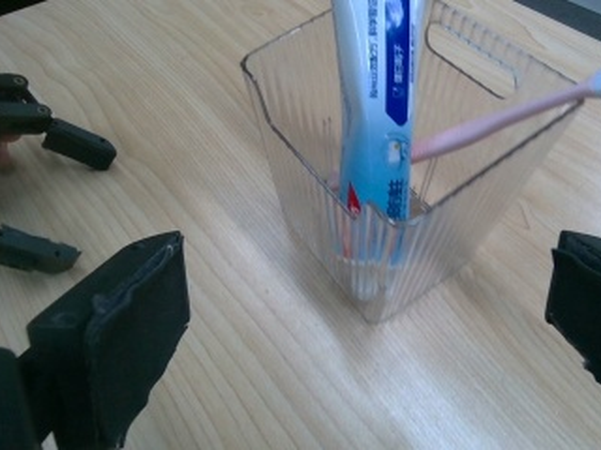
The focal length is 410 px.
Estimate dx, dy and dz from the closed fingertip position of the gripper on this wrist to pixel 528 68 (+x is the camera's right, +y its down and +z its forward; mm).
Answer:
(73, -69, 43)

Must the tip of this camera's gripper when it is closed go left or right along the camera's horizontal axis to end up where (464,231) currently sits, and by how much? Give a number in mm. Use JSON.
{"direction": "right", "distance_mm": 53}

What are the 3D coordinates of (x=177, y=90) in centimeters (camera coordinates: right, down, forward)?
(-9.9, -10.9, 33.8)

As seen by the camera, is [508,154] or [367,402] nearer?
[508,154]

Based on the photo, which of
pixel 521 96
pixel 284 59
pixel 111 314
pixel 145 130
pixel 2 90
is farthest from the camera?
pixel 145 130

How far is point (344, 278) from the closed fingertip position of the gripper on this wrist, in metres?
0.10

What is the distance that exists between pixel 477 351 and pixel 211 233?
0.549 feet

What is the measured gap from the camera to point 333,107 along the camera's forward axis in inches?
9.11

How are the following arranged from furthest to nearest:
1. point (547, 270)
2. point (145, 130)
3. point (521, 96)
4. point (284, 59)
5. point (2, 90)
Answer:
1. point (145, 130)
2. point (2, 90)
3. point (547, 270)
4. point (284, 59)
5. point (521, 96)

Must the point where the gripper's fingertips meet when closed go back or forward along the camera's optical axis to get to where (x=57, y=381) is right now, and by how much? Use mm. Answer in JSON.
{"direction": "back", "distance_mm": 50}

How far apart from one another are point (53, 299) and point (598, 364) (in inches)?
10.21

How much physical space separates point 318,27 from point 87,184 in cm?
19.4

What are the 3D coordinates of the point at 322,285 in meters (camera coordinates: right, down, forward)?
(0.013, 0.035, 0.232)

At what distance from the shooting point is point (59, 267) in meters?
0.24

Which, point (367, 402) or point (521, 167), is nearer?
point (521, 167)

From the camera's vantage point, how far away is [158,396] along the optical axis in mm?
207

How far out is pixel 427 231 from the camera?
140 mm

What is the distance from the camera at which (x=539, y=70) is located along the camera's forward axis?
0.15 m

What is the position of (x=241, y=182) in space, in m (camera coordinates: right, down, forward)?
(-0.039, -0.028, 0.279)

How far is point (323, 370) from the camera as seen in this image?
0.676ft

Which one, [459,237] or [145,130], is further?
[145,130]

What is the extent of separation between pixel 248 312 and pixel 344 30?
150 mm

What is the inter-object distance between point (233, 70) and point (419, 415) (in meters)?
0.29

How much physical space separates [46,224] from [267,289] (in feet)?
0.51

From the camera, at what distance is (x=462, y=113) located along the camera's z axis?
7.73 inches

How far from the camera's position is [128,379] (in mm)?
70

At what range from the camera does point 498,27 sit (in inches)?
14.18
